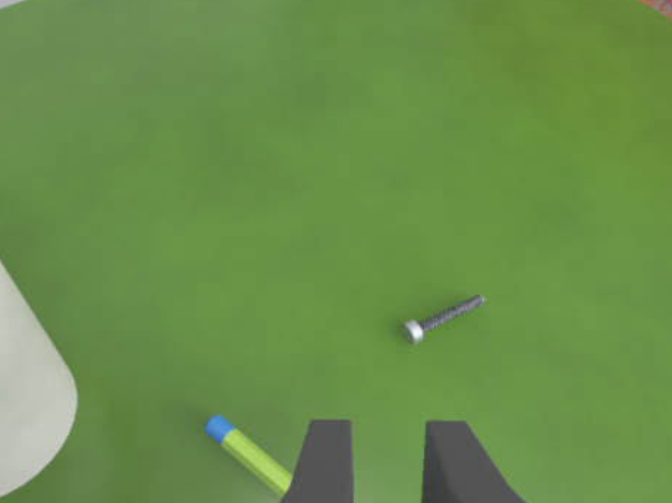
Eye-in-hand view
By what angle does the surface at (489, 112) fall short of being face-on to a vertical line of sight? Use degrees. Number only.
0
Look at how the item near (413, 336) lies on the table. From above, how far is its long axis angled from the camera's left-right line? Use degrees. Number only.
28
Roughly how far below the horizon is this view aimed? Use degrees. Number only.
55
